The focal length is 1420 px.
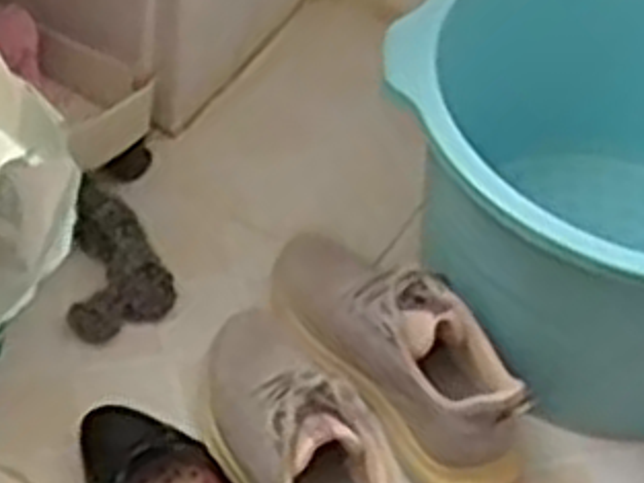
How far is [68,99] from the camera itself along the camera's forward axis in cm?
119.5

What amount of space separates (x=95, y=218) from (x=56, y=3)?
0.19m

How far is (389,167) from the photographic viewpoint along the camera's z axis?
4.256 ft

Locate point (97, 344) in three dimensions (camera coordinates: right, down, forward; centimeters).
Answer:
(-17.2, 7.9, 108.4)

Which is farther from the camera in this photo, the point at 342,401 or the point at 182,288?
the point at 182,288

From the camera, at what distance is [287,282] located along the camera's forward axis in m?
1.12

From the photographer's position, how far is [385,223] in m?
1.25

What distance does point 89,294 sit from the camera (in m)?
1.09

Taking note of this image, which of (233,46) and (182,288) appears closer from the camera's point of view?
(182,288)

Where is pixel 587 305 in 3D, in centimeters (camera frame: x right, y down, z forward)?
(18.5, 4.5, 101.2)

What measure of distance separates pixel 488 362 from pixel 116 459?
10.66 inches

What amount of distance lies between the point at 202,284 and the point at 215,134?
0.35 metres

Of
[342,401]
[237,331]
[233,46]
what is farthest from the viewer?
[233,46]

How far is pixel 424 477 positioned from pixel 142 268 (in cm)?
26.7

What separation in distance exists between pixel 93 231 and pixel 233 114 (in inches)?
13.07

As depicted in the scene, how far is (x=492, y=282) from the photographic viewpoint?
1.02m

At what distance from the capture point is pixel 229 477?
0.99 m

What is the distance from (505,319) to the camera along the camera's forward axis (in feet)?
3.41

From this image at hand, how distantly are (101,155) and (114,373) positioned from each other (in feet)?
0.69

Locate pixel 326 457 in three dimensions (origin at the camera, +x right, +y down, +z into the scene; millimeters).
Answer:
(2, 143, 945)

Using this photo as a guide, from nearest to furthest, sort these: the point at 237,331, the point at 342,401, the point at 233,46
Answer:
1. the point at 342,401
2. the point at 237,331
3. the point at 233,46

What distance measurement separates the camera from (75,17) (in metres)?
1.18
